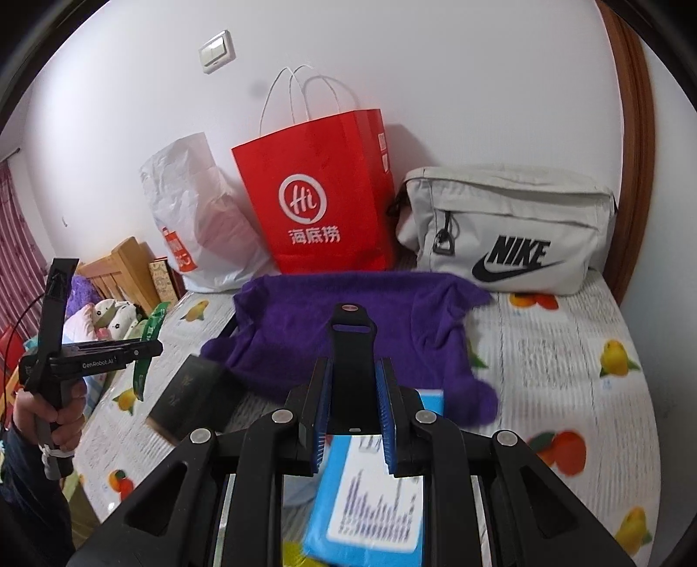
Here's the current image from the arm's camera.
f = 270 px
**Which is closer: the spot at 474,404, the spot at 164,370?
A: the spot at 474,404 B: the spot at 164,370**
A: the spot at 474,404

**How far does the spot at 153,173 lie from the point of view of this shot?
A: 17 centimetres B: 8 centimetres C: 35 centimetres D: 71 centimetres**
C: 35 centimetres

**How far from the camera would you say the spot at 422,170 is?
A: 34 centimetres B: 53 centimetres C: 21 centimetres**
A: 34 centimetres

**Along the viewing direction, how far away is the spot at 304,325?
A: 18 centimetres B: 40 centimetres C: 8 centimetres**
B: 40 centimetres

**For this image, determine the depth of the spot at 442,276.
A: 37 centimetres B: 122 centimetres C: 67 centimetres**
A: 37 centimetres

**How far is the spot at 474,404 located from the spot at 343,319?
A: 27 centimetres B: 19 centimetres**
B: 19 centimetres

